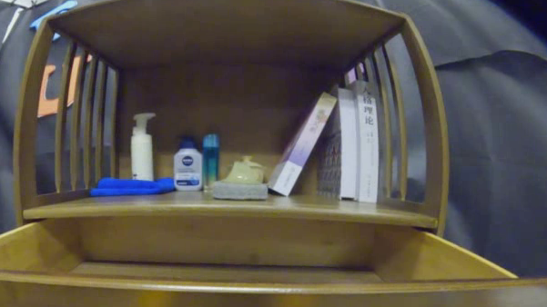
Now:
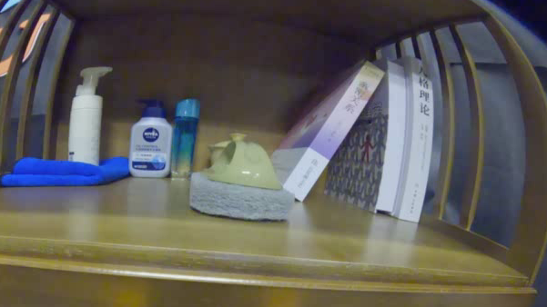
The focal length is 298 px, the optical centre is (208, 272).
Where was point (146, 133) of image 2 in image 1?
[184, 160]
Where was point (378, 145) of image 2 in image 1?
[338, 152]
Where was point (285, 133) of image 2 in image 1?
[280, 154]
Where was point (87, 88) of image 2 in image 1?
[140, 129]
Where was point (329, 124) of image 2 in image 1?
[300, 143]
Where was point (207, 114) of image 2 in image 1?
[225, 144]
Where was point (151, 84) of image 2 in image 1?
[184, 124]
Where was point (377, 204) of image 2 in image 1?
[341, 193]
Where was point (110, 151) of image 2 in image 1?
[160, 173]
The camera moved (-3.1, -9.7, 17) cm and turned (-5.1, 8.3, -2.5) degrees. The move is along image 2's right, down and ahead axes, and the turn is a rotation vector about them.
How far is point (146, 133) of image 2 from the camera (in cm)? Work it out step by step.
Match in image 1: (184, 160)
Lens distortion: too large to triangulate
Depth ≈ 37.1 cm
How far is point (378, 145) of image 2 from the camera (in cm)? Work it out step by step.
Match in image 1: (338, 152)
Lens distortion: too large to triangulate
Depth ≈ 28.6 cm
